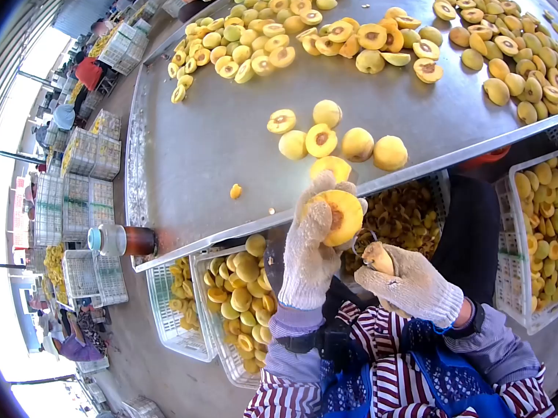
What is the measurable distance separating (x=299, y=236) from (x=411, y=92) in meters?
0.414

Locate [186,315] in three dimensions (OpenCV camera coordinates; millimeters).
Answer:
(-474, 527, 982)

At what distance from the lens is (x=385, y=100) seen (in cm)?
41.6

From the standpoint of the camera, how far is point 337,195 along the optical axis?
244 millimetres

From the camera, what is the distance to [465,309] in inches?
6.90

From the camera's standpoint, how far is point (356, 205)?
242mm

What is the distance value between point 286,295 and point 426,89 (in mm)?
495

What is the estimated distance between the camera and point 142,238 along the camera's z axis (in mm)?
670

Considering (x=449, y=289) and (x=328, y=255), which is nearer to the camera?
(x=449, y=289)

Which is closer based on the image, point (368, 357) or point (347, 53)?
point (368, 357)

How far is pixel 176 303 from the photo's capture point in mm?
957

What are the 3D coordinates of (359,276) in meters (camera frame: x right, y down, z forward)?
(0.083, 0.072, 0.220)

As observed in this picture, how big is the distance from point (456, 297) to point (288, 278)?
20.0cm

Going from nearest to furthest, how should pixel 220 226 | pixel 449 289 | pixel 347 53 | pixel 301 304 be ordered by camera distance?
pixel 449 289
pixel 301 304
pixel 347 53
pixel 220 226

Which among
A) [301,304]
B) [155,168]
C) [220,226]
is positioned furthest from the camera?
[155,168]

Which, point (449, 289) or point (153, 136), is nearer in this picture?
point (449, 289)

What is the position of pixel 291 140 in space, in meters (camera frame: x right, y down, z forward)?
(0.025, -0.146, 0.469)

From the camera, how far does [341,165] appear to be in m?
0.401

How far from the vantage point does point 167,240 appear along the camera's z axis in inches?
26.09

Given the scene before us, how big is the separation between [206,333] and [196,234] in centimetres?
42.6

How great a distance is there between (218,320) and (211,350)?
0.141 metres

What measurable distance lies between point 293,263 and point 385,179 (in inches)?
9.03

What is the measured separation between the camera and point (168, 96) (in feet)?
2.527
